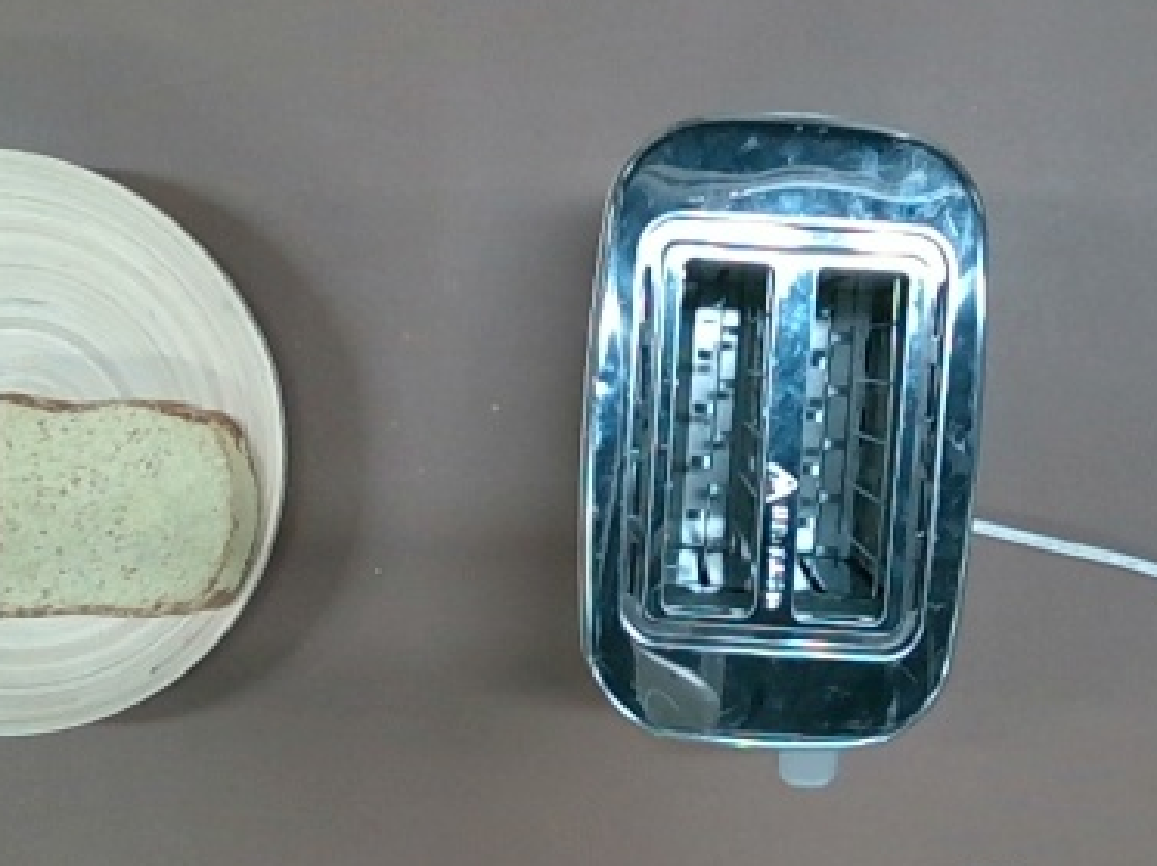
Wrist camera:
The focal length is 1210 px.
**Question:** Estimate the toaster at [786, 315]'s real width, not how big it looks in the image. In cm, please. Digits only.
**Answer:** 15.4

**Question:** Find the depth of the toaster at [786, 315]. In cm, please. Digits only.
**Answer:** 47.2

**Question:** How long do you think the toaster at [786, 315] is? In cm, please. Digits only.
**Answer:** 24.5

